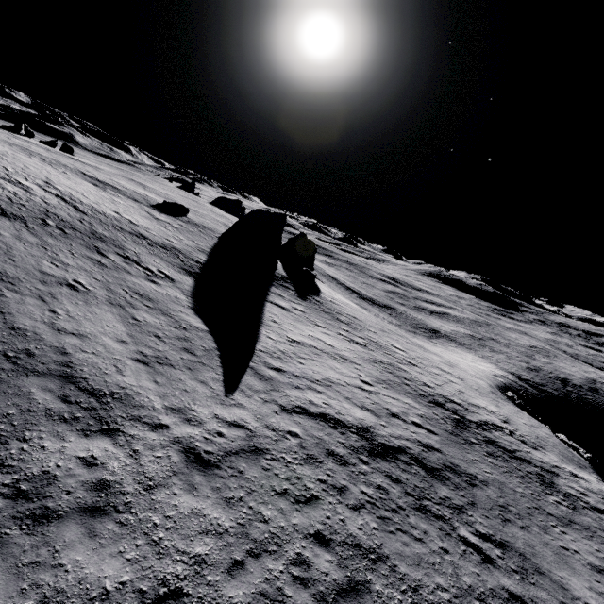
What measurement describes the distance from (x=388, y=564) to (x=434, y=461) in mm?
6251

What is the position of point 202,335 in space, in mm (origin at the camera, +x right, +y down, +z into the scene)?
(-4695, 1580, 14242)

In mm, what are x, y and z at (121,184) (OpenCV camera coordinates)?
(-24199, -15733, 40438)

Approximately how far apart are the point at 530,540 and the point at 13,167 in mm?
35851

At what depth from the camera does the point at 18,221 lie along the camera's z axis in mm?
14789

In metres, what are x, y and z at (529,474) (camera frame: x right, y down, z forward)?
(11.67, 8.82, 15.46)

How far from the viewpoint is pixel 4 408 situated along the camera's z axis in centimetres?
712

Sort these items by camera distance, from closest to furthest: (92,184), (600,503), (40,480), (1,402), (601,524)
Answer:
(40,480) < (1,402) < (601,524) < (600,503) < (92,184)

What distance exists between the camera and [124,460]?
7.33 m

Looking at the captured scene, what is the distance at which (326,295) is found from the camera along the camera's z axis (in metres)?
36.2

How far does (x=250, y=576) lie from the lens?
20.4 ft

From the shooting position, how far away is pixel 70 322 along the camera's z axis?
1062 cm

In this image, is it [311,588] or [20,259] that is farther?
[20,259]

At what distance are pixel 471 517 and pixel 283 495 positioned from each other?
23.8ft

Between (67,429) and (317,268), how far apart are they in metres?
73.0

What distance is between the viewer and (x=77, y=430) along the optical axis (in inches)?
296

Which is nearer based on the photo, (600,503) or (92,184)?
(600,503)

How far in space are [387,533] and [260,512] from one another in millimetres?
3794

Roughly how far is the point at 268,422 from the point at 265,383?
2.38 meters

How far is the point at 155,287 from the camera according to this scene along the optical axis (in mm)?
16438

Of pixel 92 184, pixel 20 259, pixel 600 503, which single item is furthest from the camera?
pixel 92 184

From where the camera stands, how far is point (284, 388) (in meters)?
13.4

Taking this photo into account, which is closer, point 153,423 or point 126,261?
point 153,423
